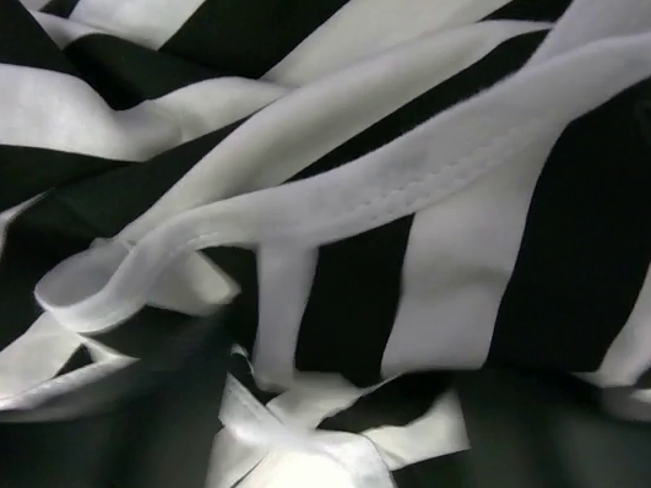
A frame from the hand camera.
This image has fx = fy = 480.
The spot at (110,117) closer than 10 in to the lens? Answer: yes
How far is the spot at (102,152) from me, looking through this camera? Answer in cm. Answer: 11.6 cm
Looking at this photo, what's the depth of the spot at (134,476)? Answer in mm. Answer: 80 mm
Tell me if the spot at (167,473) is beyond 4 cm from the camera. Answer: yes
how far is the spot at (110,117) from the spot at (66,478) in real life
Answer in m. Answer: 0.084 m
